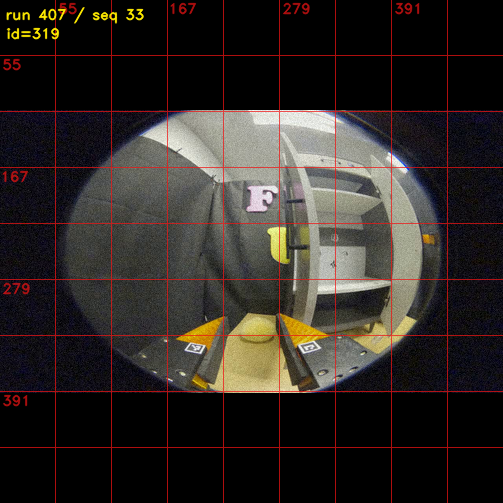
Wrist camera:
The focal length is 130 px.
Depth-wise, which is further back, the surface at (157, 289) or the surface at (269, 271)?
The surface at (269, 271)

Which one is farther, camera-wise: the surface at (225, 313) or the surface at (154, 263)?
The surface at (225, 313)

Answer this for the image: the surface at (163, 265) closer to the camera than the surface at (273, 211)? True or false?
True

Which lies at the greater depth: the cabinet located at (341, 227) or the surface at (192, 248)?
The surface at (192, 248)

